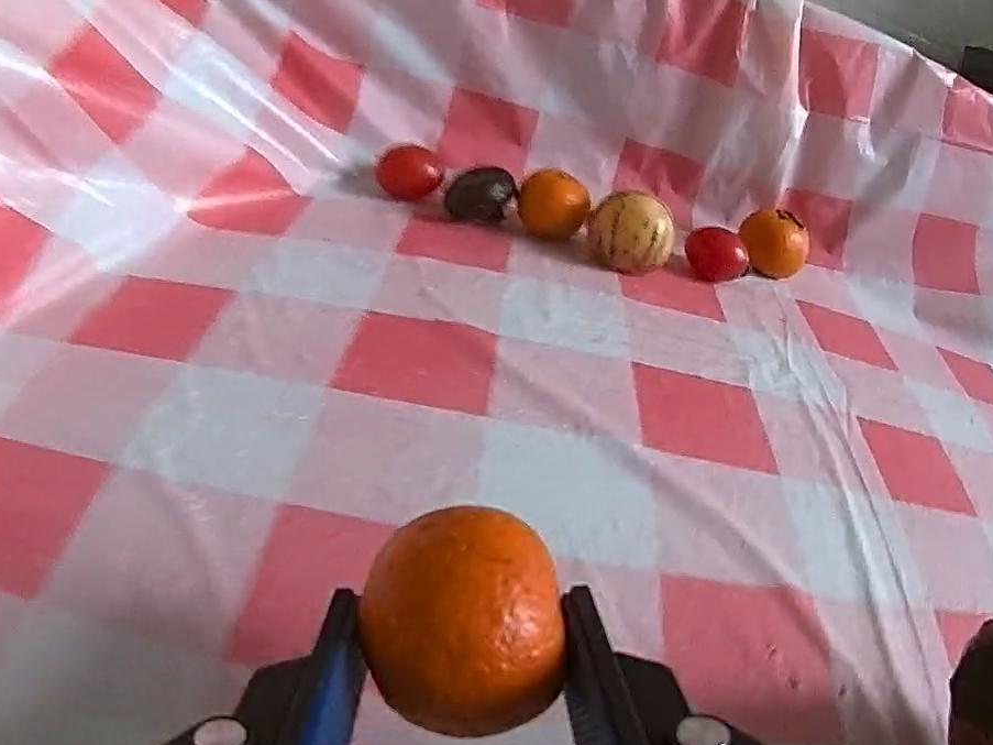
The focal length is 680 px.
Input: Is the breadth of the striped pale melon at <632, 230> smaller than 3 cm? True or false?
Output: false
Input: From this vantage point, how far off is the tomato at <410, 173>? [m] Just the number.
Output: 0.354
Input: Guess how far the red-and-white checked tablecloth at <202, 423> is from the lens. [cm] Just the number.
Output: 21.3
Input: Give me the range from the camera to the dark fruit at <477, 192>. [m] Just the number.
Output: 0.342
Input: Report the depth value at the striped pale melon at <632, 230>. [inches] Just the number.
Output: 12.5
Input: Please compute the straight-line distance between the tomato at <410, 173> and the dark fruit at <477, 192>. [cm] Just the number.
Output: 4.2
